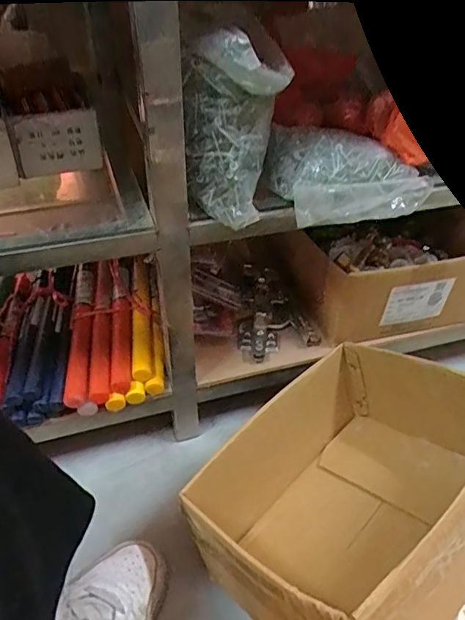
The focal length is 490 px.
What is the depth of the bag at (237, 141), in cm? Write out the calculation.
Edge pixels: (245, 33), (203, 210)
Physical span ≈ 15.6 cm
Span in pixels = √((245 - 203)² + (210 - 33)²) = 182 px
Distance from the camera = focal length · physical span / span in pixels = 490 · 15.6 / 182 = 42.0 cm
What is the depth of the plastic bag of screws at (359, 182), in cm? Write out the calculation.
Edge pixels: (267, 173), (433, 187)
Physical span ≈ 16.9 cm
Span in pixels = √((433 - 267)² + (187 - 173)²) = 167 px
Distance from the camera = focal length · physical span / span in pixels = 490 · 16.9 / 167 = 49.6 cm
